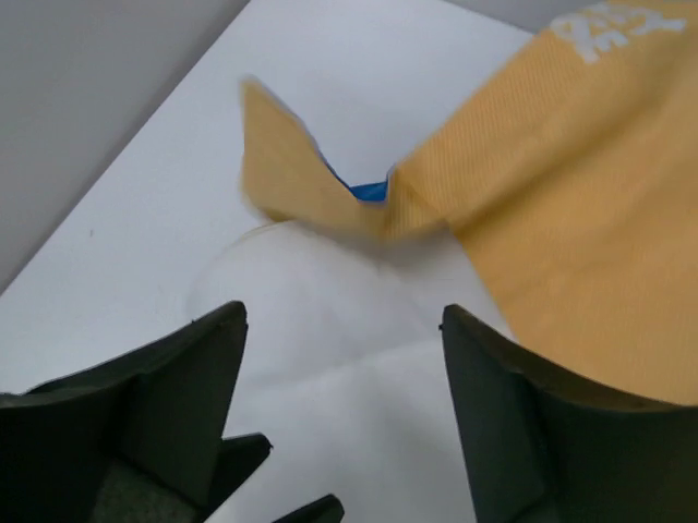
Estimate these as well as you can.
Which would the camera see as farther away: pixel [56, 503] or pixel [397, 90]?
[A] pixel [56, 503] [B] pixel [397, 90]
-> B
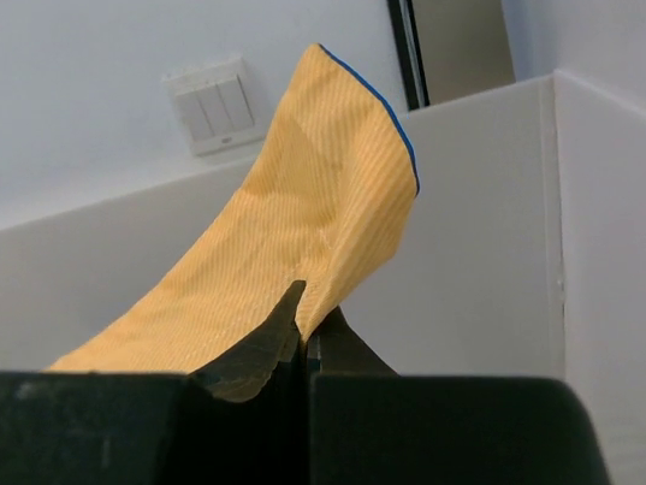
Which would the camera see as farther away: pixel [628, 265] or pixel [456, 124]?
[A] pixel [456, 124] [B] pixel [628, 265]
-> A
